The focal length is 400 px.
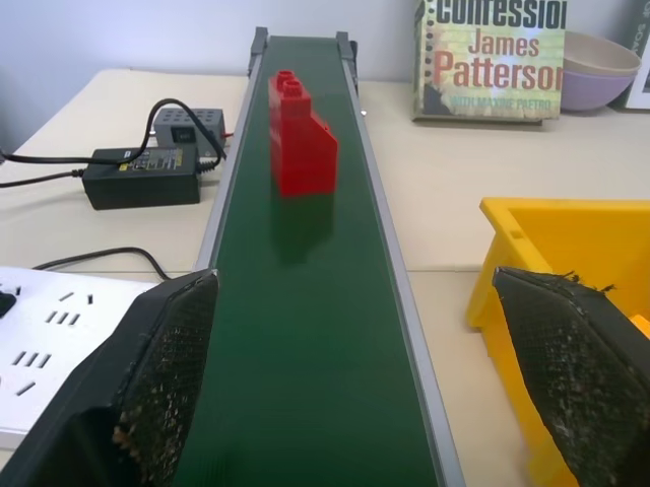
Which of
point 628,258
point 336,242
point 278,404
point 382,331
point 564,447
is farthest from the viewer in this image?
point 628,258

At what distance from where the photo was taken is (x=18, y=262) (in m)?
0.277

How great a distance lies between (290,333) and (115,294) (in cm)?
12.3

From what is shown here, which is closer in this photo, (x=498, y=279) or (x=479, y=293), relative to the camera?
(x=498, y=279)

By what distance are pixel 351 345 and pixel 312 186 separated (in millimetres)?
104

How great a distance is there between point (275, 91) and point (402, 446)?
16.9 centimetres

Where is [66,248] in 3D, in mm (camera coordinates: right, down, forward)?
(-189, 2, 290)

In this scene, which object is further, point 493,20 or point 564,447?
point 493,20

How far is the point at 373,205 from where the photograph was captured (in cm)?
22.5

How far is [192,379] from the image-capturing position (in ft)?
0.262

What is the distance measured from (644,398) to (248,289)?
0.458 ft

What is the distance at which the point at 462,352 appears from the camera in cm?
23.1

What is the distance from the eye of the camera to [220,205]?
0.716ft

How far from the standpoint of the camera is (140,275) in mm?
271

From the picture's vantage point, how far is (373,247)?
0.198m

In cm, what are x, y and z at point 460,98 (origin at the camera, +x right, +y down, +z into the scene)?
(16.0, -17.3, 47.0)

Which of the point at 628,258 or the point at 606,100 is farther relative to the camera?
the point at 606,100

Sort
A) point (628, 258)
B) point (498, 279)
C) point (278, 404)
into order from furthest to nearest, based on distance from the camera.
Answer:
point (628, 258)
point (278, 404)
point (498, 279)

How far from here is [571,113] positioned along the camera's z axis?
0.547 m

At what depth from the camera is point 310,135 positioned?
8.17 inches

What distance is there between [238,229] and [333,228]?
0.048 meters

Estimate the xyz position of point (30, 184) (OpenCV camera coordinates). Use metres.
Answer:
(-0.259, -0.054, 0.350)
